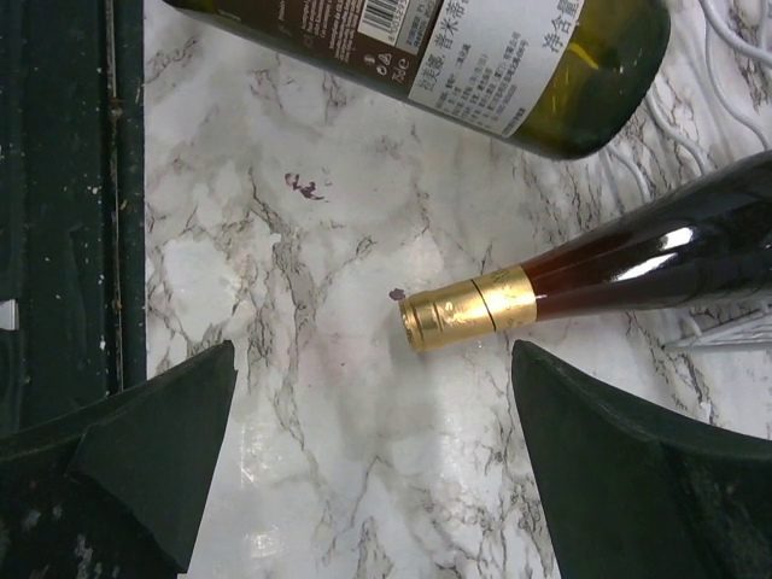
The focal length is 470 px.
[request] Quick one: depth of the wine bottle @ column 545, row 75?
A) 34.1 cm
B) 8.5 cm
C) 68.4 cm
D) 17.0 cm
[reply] D
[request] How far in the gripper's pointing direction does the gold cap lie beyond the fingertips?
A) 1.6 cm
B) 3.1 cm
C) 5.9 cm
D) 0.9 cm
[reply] C
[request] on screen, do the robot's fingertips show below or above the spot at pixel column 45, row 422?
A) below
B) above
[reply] B
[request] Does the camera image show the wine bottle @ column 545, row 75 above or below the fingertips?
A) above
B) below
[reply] A
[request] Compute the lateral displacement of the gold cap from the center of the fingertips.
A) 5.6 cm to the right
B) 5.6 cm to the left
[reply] A
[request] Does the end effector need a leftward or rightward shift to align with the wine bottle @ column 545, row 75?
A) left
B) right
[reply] B
